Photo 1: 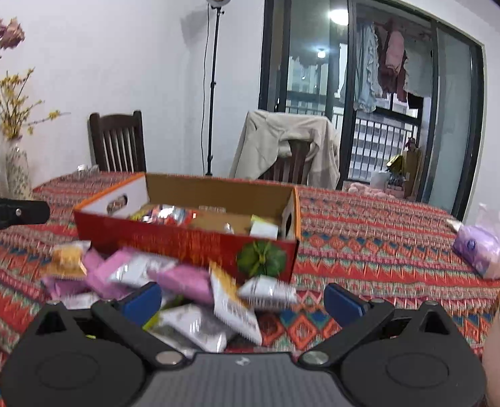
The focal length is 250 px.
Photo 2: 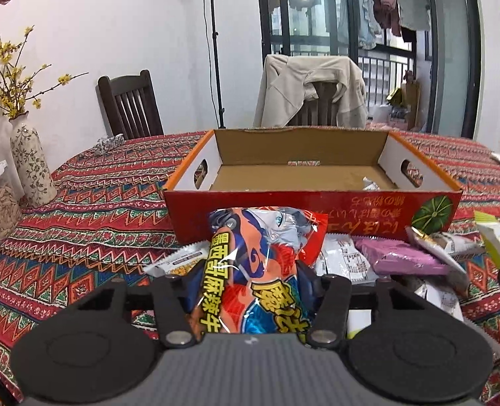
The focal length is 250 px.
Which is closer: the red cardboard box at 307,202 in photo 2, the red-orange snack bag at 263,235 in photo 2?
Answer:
red-orange snack bag
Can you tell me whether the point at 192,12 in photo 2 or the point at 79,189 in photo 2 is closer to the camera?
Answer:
point at 79,189 in photo 2
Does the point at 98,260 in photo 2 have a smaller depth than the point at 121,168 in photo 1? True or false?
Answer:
True
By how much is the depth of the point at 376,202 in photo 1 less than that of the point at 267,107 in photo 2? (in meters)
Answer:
0.477
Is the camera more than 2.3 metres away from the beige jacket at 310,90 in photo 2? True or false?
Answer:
False
